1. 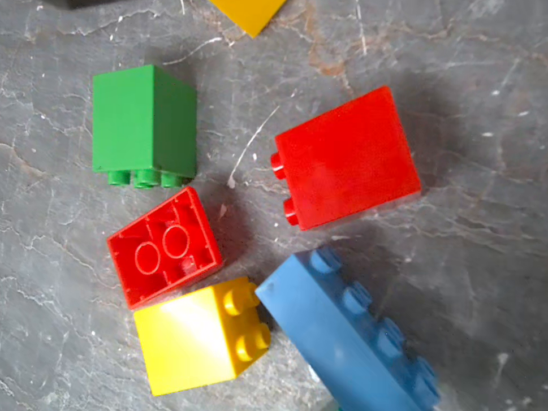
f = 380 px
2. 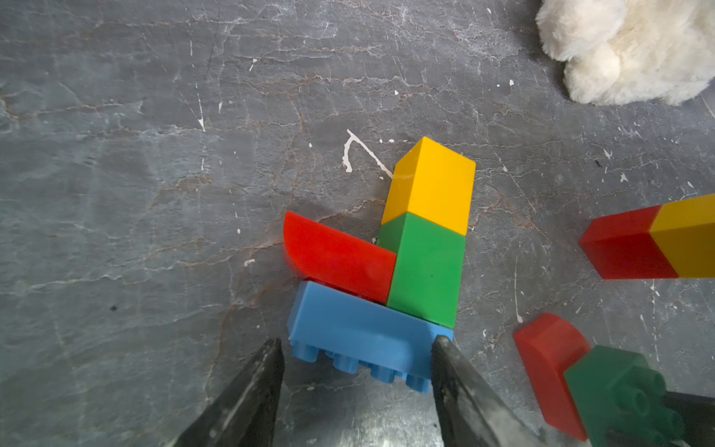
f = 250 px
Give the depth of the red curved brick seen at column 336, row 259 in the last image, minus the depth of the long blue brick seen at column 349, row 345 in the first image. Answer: -0.022 m
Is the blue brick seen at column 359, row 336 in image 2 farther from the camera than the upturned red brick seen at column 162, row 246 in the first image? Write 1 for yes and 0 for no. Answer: 0
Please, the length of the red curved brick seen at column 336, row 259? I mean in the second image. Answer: around 0.045 m
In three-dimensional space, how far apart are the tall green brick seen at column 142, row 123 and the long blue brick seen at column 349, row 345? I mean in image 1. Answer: around 0.108 m
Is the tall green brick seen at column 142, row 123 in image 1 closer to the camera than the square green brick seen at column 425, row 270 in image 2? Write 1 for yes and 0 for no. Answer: 0
